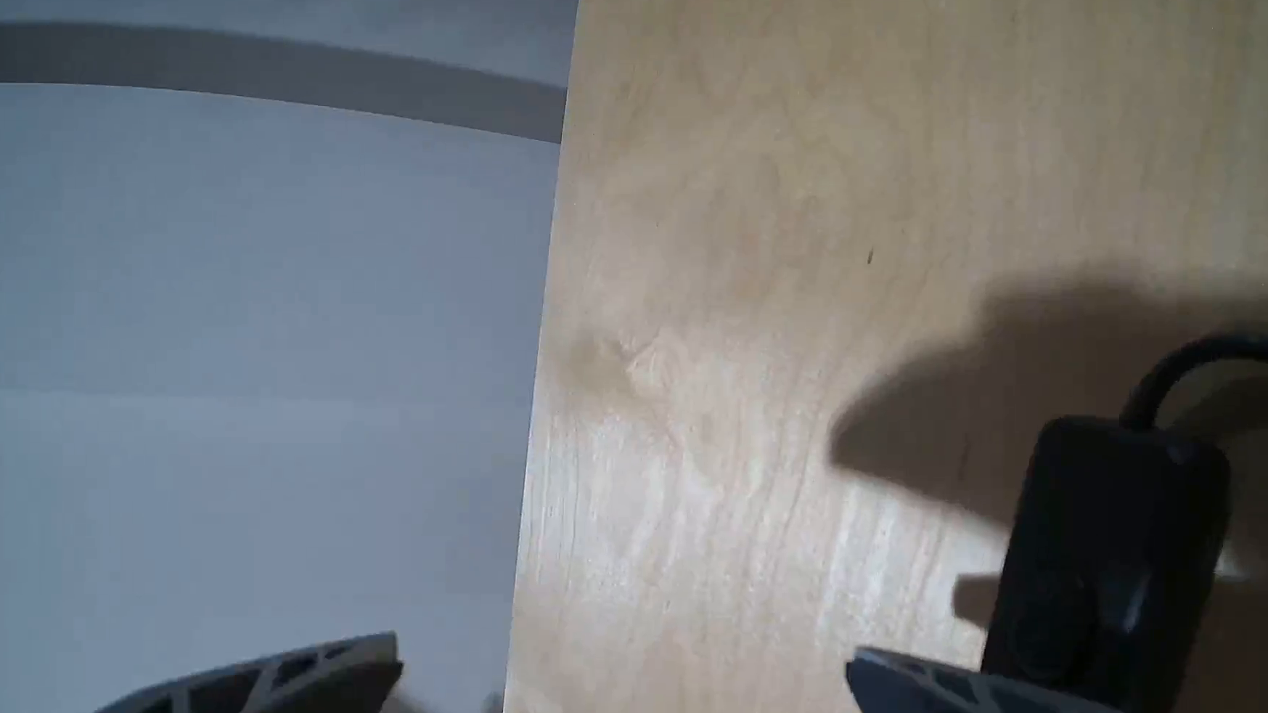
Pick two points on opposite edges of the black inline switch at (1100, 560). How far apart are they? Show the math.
True size: about 2.8 cm
Endpoints: (1012, 536), (1208, 591)
Size in the image = sqrt((1208 - 1012)^2 + (591 - 536)^2) = 204 px
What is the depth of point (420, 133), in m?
1.181
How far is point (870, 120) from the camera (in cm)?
15.1
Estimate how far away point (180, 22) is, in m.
1.161
